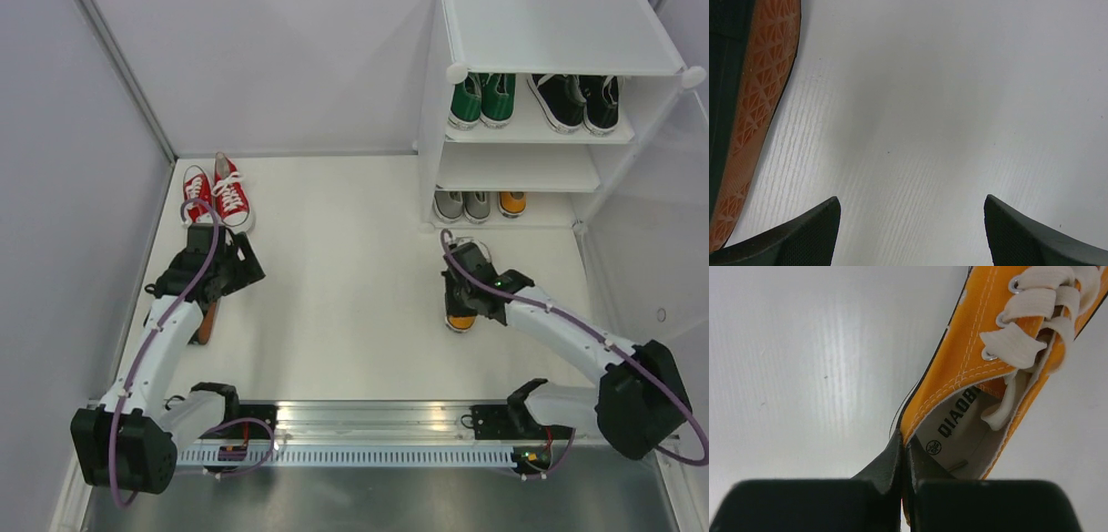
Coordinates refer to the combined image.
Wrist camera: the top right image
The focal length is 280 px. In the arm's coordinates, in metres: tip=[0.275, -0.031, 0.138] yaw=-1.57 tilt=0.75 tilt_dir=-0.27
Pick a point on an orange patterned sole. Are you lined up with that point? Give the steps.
Orange patterned sole: pixel (754, 101)
Where the gripper would land if lowered vertically: (878, 165)
Error right in the picture ≈ -0.088 m
Error up in the picture ≈ 0.056 m
Picture right, in the arm's axes = (cos(yaw), sin(yaw)) = (cos(-1.57), sin(-1.57)) = (0.001, -1.000)
Picture up, in the arm's axes = (-sin(yaw), cos(yaw)) = (1.000, 0.001)
Move = error right * picture right + error up * picture up = -0.088 * (0.001, -1.000) + 0.056 * (1.000, 0.001) = (0.056, 0.088) m
New position = tip + move = (0.275, -0.031) + (0.056, 0.088) = (0.331, 0.057) m
Distance to move = sqrt(0.056^2 + 0.088^2) = 0.104 m
Lined up (within 0.02 m)? 0.104 >= 0.02, so no
